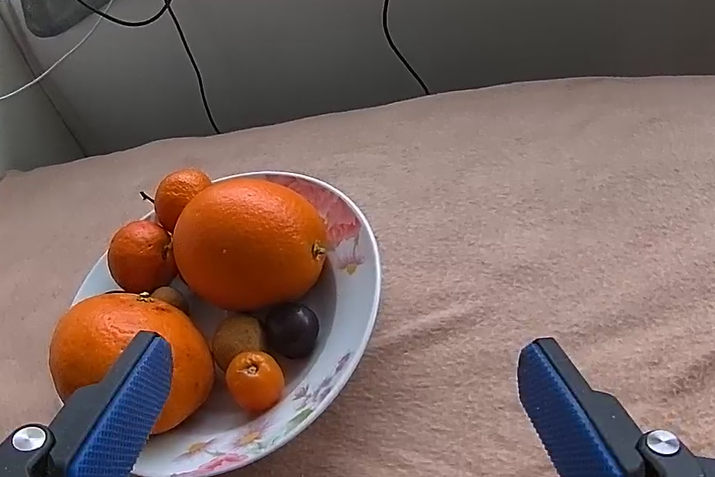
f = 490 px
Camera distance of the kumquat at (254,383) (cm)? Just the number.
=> 18.1
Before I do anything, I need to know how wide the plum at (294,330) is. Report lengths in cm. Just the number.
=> 2.5
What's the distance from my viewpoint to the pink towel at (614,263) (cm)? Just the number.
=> 20.3
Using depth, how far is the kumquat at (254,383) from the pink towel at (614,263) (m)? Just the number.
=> 0.170
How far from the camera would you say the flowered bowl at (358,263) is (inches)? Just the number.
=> 8.5
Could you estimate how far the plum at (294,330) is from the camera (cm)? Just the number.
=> 20.4
